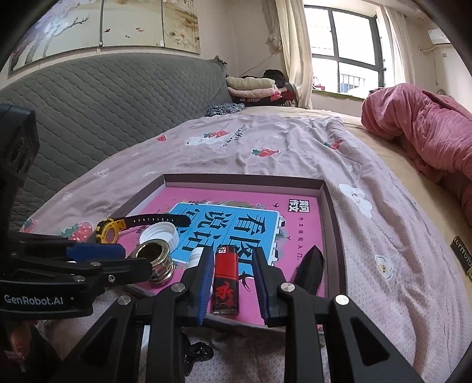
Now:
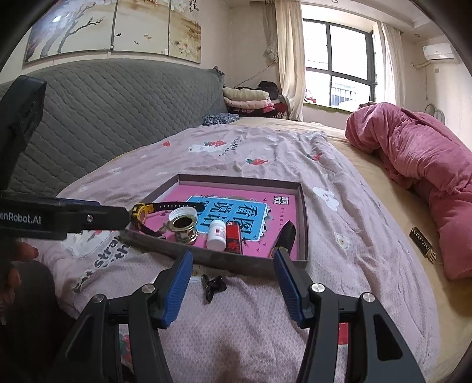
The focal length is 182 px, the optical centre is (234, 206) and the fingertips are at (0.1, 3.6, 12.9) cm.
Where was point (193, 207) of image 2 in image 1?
[173, 223]
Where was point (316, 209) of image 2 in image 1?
[348, 217]
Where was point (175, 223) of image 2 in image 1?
[141, 252]
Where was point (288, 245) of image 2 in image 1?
[311, 287]
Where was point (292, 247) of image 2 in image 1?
[318, 289]
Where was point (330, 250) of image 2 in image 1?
[371, 285]
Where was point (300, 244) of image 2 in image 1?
[329, 283]
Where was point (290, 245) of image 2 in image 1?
[315, 287]
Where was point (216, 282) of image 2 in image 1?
[196, 349]
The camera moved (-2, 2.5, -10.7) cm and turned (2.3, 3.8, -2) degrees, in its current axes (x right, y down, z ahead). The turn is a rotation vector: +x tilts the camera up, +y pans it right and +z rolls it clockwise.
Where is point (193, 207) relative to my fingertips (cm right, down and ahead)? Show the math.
Same point in image 1: (173, 223)
Lens distortion: small
Corrected for the turn = (173, 223) rotated by (-2.3, -3.8, 2) degrees = (158, 229)
Disparity in x = 158 - 193 = -35 px
Pixels from centre = 158 - 234 = -76 px
Depth = (focal length * move right - pixels from centre * move ahead) / disparity = (182 * (-2) - (-76) * (-10.7)) / (-35) = (-364 - 813.2) / (-35) = -1177.2 / (-35) = 33.6 cm
Right of the camera: about -7.7 cm
Down from the camera: about 0.3 cm
Offset = (right, down, depth) - fingertips = (-7.7, 0.3, 33.6) - (0.1, 3.6, 12.9) = (-7.8, -3.3, 20.7) cm
Would the fingertips close on that exact spot? no
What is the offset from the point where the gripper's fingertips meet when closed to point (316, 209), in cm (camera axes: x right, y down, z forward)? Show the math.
Same point in image 1: (348, 217)
Lens distortion: too large to triangulate
Depth: about 33.7 cm
Right of the camera: about 16.5 cm
Down from the camera: about 0.6 cm
Offset = (right, down, depth) - fingertips = (16.5, 0.6, 33.7) - (0.1, 3.6, 12.9) = (16.4, -3.0, 20.8) cm
Would the fingertips close on that exact spot? no
